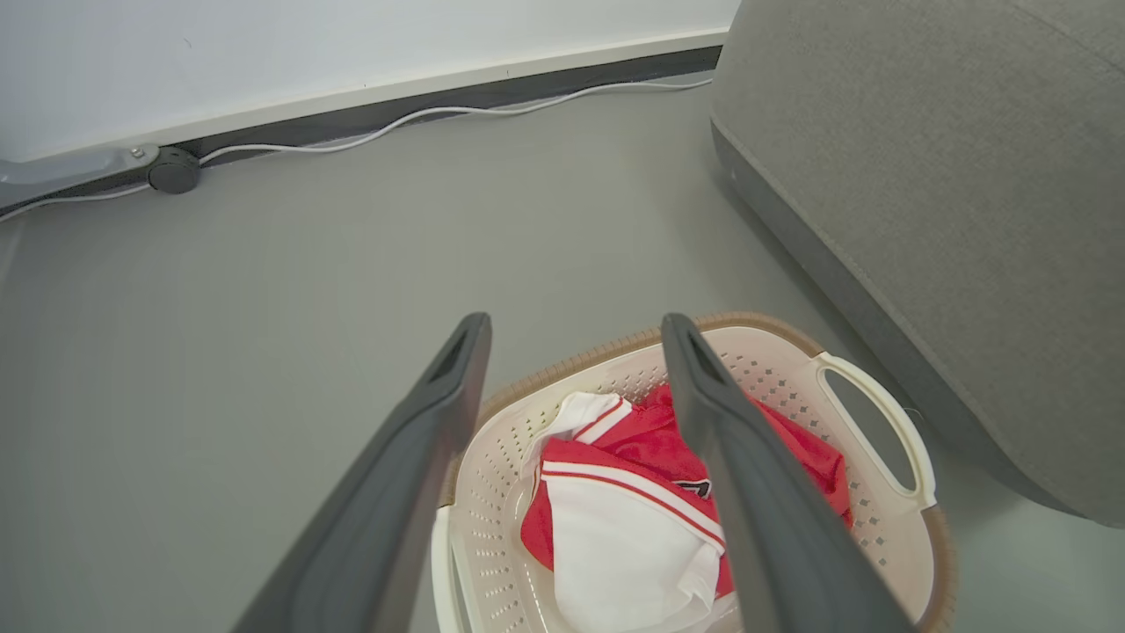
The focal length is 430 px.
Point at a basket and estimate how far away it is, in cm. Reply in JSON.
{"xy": [916, 572], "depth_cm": 24.8}
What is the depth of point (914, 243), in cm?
32.5
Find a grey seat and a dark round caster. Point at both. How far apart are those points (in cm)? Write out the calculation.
Grey seat: pixel (919, 117), depth ≈ 29.8 cm
Dark round caster: pixel (173, 170), depth ≈ 53.0 cm
Offset in the image plane ≈ 76.4 cm
Depth offset = 53.0 − 29.8 = 23.2 cm
Total distance = √(offset in the image plane² + depth offset²) = √(76.4² + 23.2²) = 79.8 cm
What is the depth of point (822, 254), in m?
0.419
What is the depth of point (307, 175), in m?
0.577
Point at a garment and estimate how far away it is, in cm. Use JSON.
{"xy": [619, 528], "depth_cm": 32.3}
